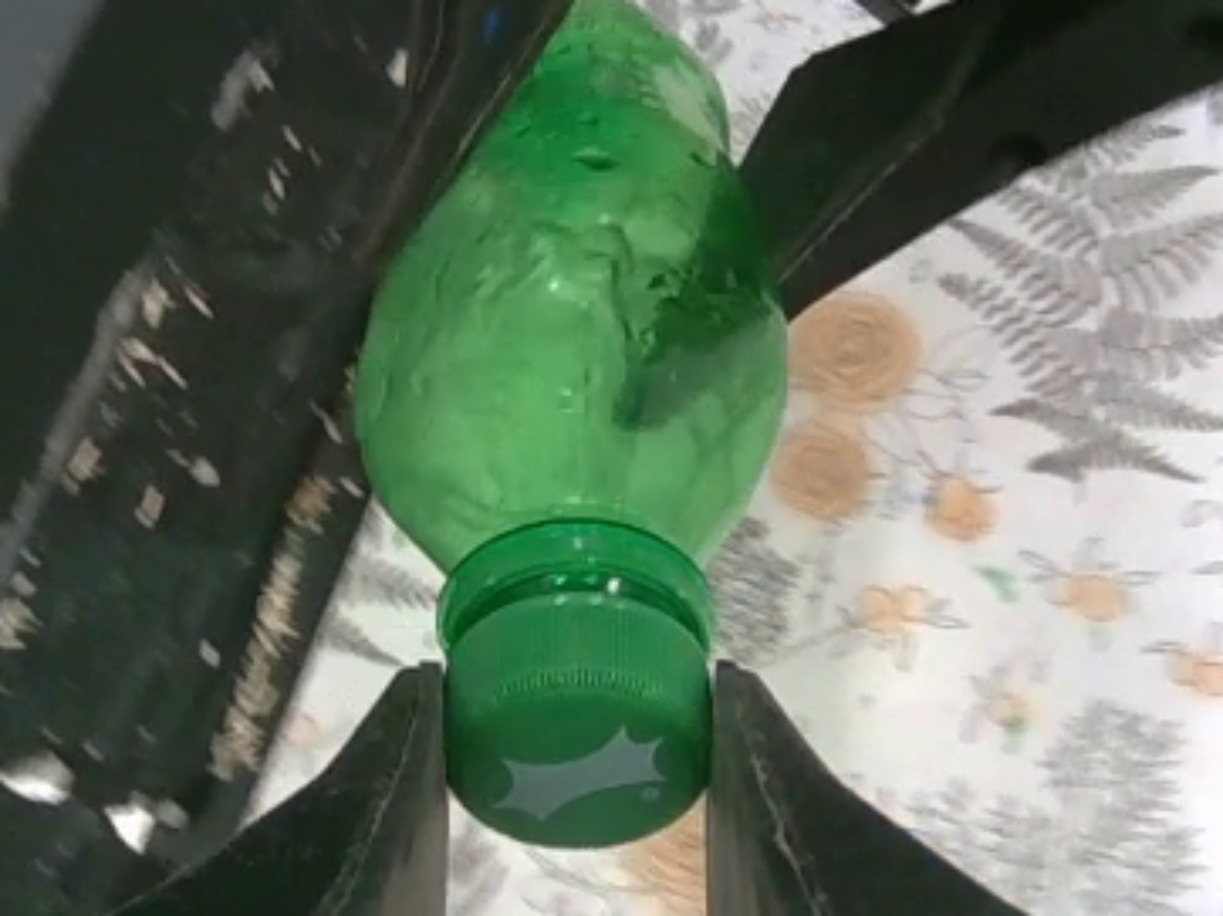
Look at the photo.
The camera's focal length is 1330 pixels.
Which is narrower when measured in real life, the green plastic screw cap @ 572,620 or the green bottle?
the green plastic screw cap
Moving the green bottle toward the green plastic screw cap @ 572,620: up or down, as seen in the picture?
down
